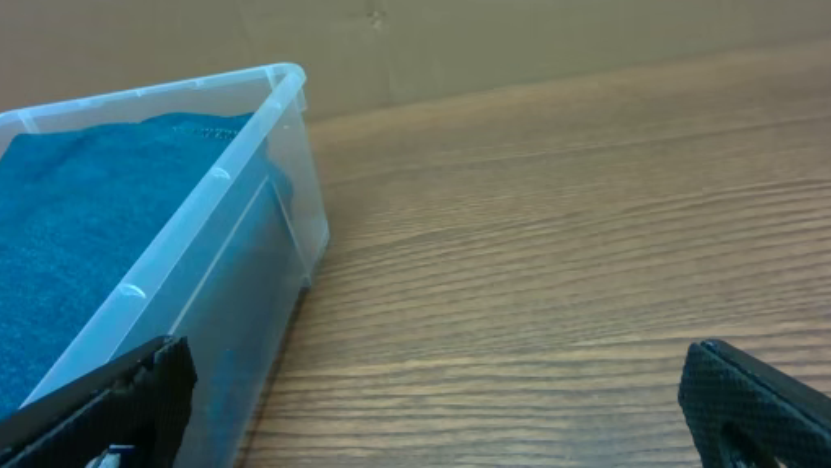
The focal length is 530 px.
[request] The container near (211,286): nearer than 0.4m to the end effector's fingertips? (Y/N)
[reply] Y
